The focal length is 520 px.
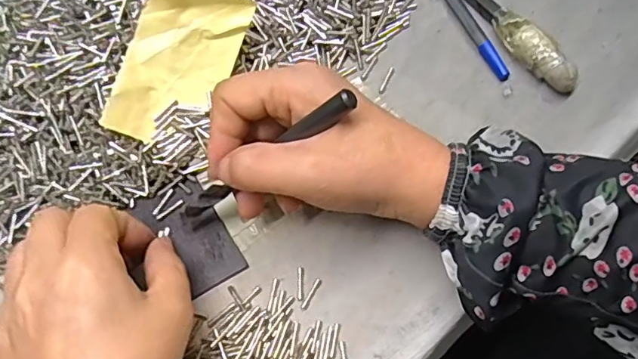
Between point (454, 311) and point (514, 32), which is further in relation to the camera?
point (514, 32)

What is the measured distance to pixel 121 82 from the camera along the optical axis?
302 mm

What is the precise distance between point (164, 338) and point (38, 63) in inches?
7.19

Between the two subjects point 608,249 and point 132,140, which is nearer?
point 608,249

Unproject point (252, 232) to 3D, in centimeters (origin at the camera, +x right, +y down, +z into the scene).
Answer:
(-3.5, 3.0, 29.3)

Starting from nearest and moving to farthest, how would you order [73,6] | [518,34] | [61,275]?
[61,275]
[518,34]
[73,6]

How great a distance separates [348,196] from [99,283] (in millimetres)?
110

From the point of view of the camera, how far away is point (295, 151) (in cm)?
22.3

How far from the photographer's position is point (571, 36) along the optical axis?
29.6 centimetres

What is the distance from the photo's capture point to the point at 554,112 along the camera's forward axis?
11.08 inches

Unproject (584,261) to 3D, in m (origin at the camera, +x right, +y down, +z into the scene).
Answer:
(0.116, 0.036, 0.212)

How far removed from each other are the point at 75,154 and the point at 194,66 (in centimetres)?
8.2

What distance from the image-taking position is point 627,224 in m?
0.205

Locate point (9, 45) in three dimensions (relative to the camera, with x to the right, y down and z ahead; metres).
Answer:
(-0.173, -0.075, 0.329)

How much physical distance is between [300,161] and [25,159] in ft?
0.597

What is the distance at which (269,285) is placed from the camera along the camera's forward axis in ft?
0.919

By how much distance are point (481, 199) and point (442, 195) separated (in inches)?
0.68

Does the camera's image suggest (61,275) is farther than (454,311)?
No

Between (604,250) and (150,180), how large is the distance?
238 mm

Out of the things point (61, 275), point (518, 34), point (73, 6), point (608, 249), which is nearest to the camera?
point (608, 249)

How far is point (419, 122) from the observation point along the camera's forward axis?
297 millimetres

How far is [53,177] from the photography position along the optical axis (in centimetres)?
31.4

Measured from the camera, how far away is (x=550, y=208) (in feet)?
0.698
